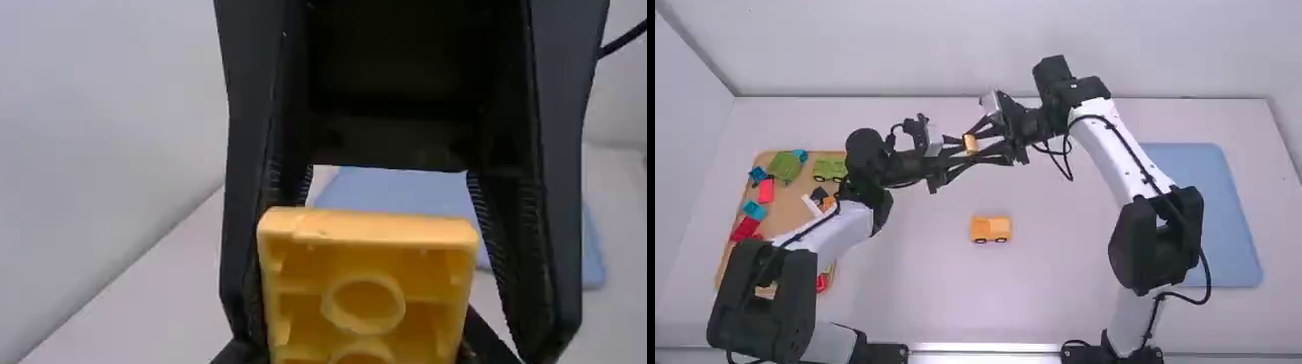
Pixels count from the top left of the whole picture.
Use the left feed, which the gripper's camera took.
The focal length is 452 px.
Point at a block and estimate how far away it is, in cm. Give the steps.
Position in the image: (365, 321)
Opposite edges: (266, 319), (464, 319)
Apparent size = 464 − 266 = 198 px
Physical size ≈ 3.1 cm
Distance from the camera = focal length × physical size / apparent size = 452 × 3.1 / 198 = 7.1 cm
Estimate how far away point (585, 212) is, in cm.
64.7
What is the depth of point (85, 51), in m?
0.470
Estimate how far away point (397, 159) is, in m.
0.139
